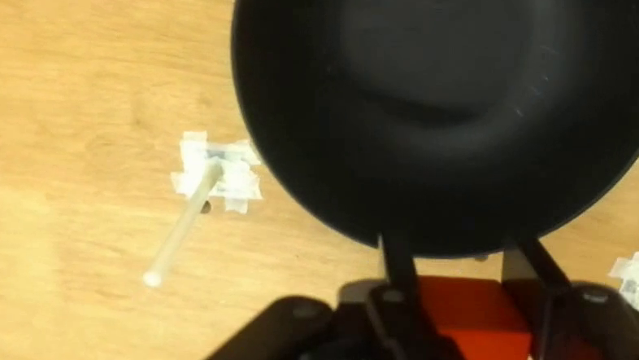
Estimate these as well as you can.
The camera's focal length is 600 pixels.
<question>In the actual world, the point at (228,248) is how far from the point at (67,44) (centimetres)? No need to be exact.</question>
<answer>About 14 centimetres</answer>
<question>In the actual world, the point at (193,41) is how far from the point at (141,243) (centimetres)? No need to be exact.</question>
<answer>About 13 centimetres</answer>
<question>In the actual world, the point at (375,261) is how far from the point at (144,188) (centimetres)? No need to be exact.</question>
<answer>About 14 centimetres</answer>
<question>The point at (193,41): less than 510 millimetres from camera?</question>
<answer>Yes</answer>
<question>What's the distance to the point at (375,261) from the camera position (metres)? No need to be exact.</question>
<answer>About 0.34 metres</answer>
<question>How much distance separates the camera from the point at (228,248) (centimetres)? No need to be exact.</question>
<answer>About 35 centimetres</answer>
